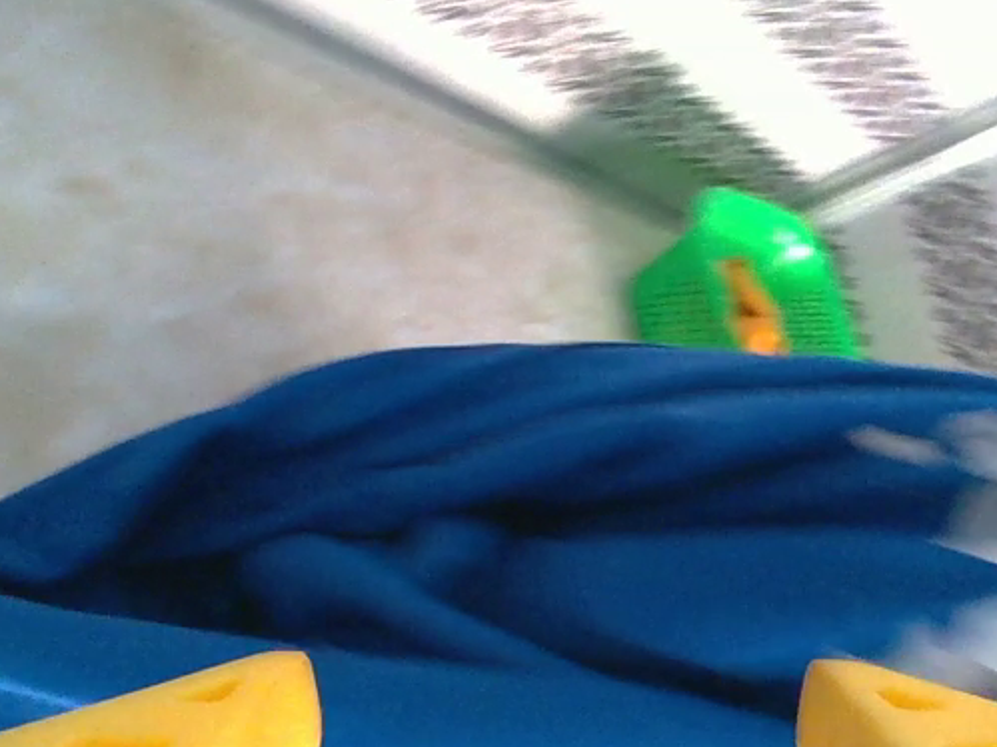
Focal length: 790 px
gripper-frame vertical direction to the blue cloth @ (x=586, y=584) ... down
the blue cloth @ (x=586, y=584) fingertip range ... 10 cm
